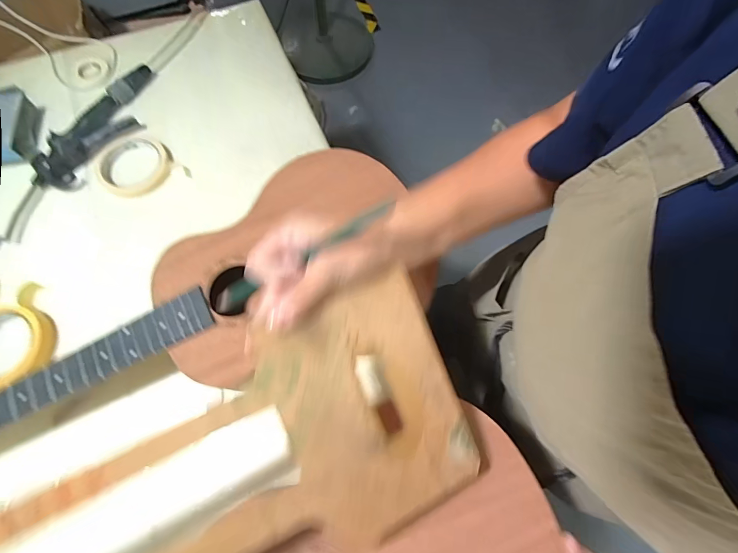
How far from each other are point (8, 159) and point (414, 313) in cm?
60.7

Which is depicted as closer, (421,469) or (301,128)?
(421,469)

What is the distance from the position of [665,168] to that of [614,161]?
0.026m

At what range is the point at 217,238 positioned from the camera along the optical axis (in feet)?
1.420

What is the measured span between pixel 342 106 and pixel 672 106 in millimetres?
1561

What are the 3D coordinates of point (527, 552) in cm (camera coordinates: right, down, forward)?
(13.0, 22.5, 31.6)

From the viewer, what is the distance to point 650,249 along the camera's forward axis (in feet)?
0.560

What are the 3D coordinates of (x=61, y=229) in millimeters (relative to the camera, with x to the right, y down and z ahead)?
(-408, -63, 514)

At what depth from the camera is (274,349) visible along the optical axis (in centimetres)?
26.7

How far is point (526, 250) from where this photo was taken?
1.446ft

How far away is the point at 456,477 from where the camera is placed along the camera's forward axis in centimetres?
30.8

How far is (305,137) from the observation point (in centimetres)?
57.5

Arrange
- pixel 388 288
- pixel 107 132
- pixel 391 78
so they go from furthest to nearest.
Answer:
pixel 391 78, pixel 107 132, pixel 388 288

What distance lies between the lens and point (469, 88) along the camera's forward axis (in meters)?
1.979

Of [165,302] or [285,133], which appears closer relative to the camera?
[165,302]

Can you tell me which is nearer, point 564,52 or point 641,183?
point 641,183

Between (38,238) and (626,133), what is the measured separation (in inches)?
25.09

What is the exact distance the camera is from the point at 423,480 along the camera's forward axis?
298mm

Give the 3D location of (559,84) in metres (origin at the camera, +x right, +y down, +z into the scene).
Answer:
(0.988, -0.996, 2.006)

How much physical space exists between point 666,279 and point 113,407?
20.16 inches

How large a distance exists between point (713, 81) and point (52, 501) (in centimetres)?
38.8

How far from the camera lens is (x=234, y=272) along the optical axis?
421mm

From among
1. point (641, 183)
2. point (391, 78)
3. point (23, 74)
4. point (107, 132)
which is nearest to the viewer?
point (641, 183)
